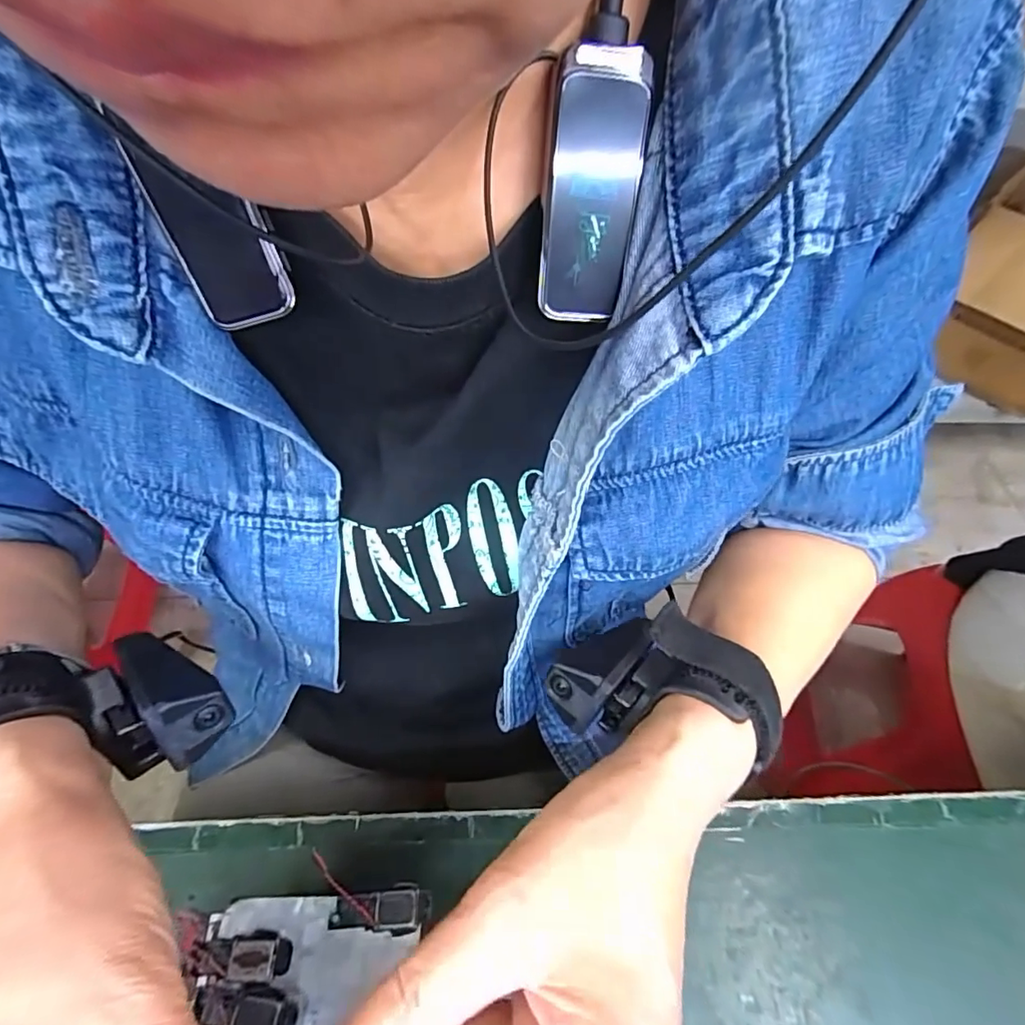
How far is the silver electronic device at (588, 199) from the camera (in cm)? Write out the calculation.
Edge pixels: (610, 45), (579, 321)
Actual span ≈ 7.7 cm
Span in the image = sqrt((610 - 579)^2 + (321 - 45)^2) = 278 px
Focal length ≈ 540 px
Distance from the camera = focal length * actual span / span in the image = 540 * 7.7 / 278 = 15.0 cm
